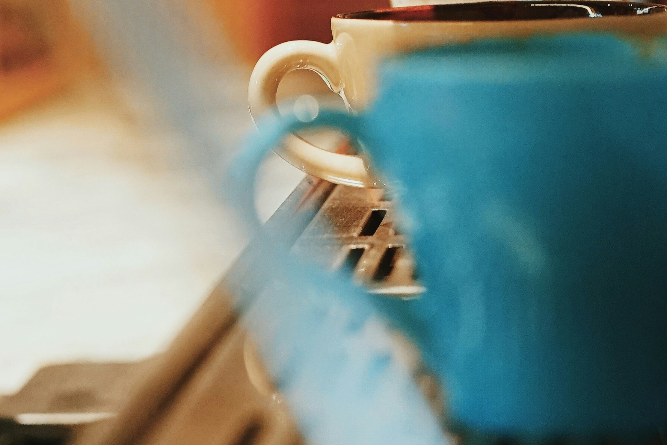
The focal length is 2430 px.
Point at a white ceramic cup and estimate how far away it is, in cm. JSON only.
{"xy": [426, 30], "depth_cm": 62.5}
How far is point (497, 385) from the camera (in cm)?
48.8
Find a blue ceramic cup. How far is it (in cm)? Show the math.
Location: (561, 221)
Edges: (507, 41), (633, 429)
Span in pixels = sqrt((633 - 507)^2 + (429 - 41)^2) = 408 px
True span ≈ 7.9 cm
Depth = focal length * true span / span in pixels = 2430 * 7.9 / 408 = 47.1 cm
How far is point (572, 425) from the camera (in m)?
0.486
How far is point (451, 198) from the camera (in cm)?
47.0
